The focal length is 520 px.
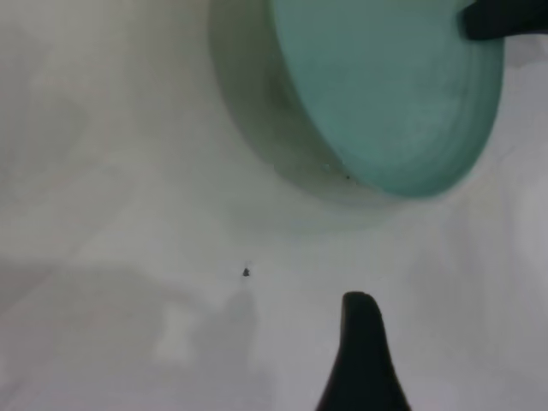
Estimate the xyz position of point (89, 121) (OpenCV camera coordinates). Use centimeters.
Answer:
(-10.6, -5.1, 29.6)

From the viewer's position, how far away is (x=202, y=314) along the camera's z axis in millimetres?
308

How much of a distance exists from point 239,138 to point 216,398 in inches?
6.17

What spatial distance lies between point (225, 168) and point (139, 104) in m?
0.06

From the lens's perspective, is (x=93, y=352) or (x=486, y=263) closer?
(x=93, y=352)

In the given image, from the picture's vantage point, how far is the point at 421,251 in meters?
0.38

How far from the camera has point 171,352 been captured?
0.982 ft

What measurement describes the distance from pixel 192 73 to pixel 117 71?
0.143 ft

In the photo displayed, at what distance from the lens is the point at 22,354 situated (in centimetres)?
26.8

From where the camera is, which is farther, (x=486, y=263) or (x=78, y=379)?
(x=486, y=263)

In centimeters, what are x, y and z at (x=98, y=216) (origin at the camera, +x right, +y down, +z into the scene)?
(-10.1, 0.2, 29.3)

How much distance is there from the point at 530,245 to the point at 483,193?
0.207ft

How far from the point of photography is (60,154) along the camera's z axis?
28.7cm

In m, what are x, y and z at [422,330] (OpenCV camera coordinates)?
(0.100, 0.084, 0.369)

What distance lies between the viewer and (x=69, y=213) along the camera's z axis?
11.30 inches

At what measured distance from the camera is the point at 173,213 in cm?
30.9

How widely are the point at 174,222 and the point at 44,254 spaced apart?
2.77 inches

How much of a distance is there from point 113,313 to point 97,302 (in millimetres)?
11

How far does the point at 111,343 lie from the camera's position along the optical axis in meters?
0.29

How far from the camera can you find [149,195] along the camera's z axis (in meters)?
0.30

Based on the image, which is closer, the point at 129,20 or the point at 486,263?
the point at 129,20
